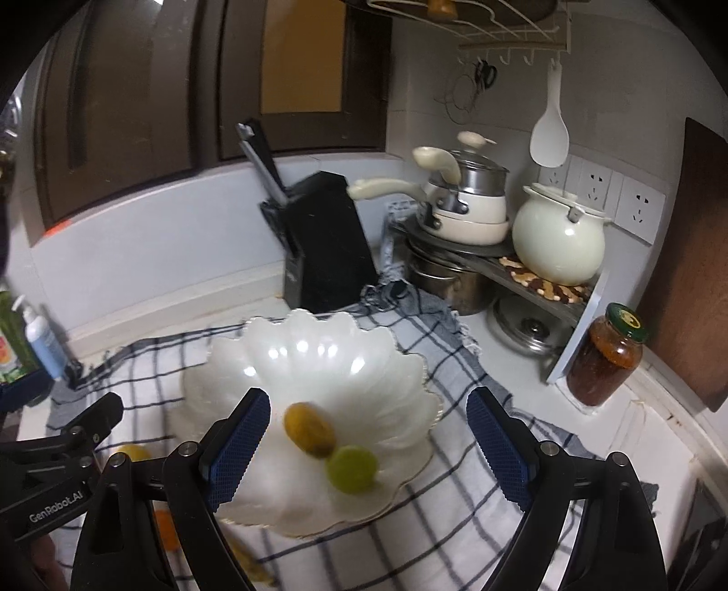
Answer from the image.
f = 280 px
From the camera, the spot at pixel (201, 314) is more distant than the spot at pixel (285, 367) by 3.9 in.
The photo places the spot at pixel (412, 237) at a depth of 18.8 in.
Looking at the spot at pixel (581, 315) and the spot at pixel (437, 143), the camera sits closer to the spot at pixel (581, 315).
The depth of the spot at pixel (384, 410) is 12.5 in.
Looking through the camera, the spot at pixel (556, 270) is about 13.3 in away.
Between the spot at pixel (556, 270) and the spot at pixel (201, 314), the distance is 23.7 in.
